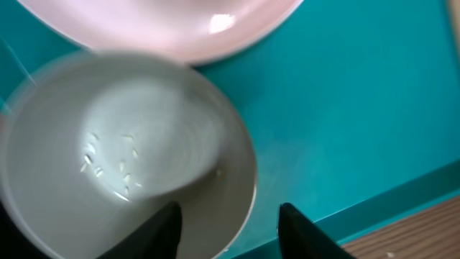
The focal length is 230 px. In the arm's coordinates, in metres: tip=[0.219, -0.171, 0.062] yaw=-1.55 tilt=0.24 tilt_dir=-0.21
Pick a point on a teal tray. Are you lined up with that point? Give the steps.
Teal tray: pixel (341, 88)
Going straight down, the gripper lands at: (225, 172)
Gap right in the picture ≈ 0.079 m
Gap up in the picture ≈ 0.047 m
Picture right, in the arm's axes = (cos(yaw), sin(yaw)) = (cos(-1.55), sin(-1.55)) = (0.021, -1.000)
Picture up, in the arm's axes = (-sin(yaw), cos(yaw)) = (1.000, 0.021)
Move = gap right × picture right + gap up × picture up = 0.079 × (0.021, -1.000) + 0.047 × (1.000, 0.021) = (0.049, -0.078) m
Goal = tip + move = (0.219, -0.171) + (0.049, -0.078) = (0.268, -0.249) m
Length of the move = √(0.049² + (-0.078)²) = 0.092 m
Lined up (within 0.02 m)? 0.092 ≥ 0.02, so no
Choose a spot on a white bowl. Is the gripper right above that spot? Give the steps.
White bowl: pixel (125, 139)
Going straight down, the gripper lands at: (225, 172)
Gap right in the picture ≈ -0.057 m
Gap up in the picture ≈ 0.020 m
Picture right, in the arm's axes = (cos(yaw), sin(yaw)) = (cos(-1.55), sin(-1.55)) = (0.021, -1.000)
Picture up, in the arm's axes = (-sin(yaw), cos(yaw)) = (1.000, 0.021)
Move = gap right × picture right + gap up × picture up = -0.057 × (0.021, -1.000) + 0.020 × (1.000, 0.021) = (0.019, 0.057) m
Goal = tip + move = (0.219, -0.171) + (0.019, 0.057) = (0.238, -0.114) m
Length of the move = √(0.019² + 0.057²) = 0.060 m
Lined up (within 0.02 m)? 0.060 ≥ 0.02, so no
